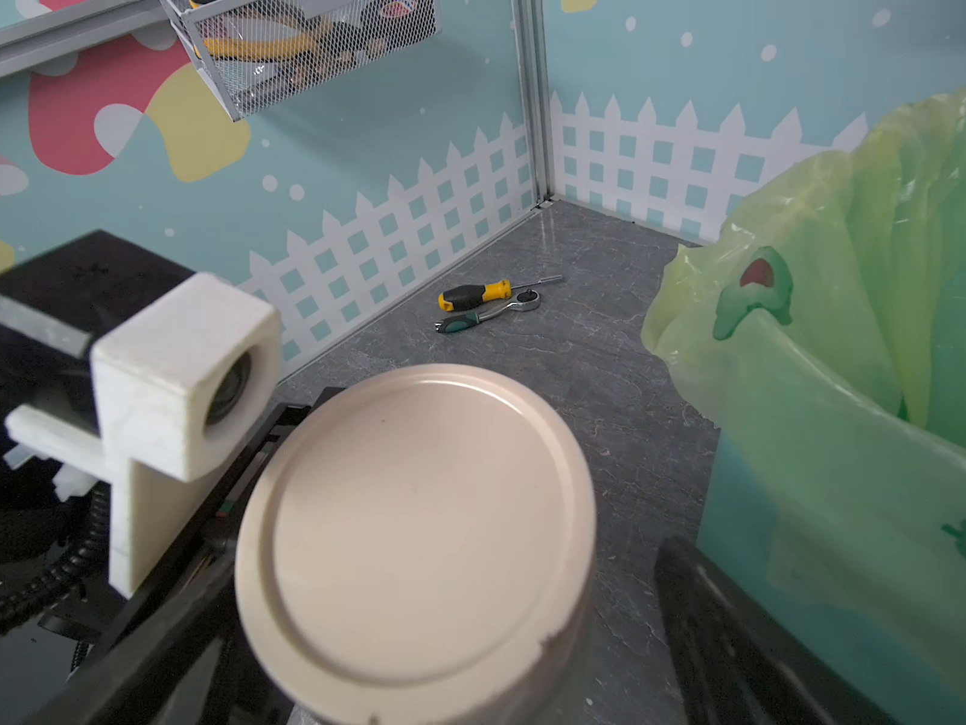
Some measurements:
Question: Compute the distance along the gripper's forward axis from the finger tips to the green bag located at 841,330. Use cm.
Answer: 9.4

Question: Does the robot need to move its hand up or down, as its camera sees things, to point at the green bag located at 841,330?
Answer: up

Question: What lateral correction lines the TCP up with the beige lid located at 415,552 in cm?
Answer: left 0.8

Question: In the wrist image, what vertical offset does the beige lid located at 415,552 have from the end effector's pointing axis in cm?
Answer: up 1.3

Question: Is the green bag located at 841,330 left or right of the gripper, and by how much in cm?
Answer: right 16.4

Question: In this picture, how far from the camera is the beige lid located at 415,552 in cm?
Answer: 8.7

